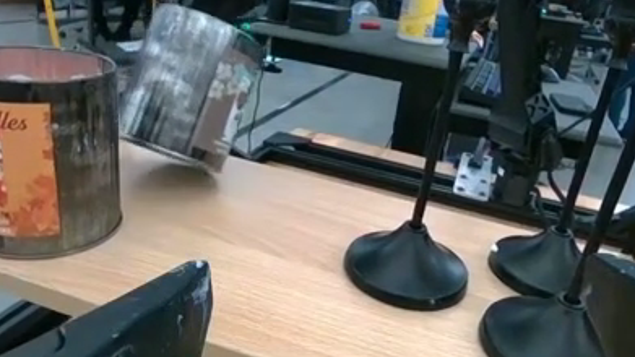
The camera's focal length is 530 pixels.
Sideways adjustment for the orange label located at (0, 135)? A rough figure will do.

left 159 millimeters

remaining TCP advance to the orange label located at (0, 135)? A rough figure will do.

121 millimeters

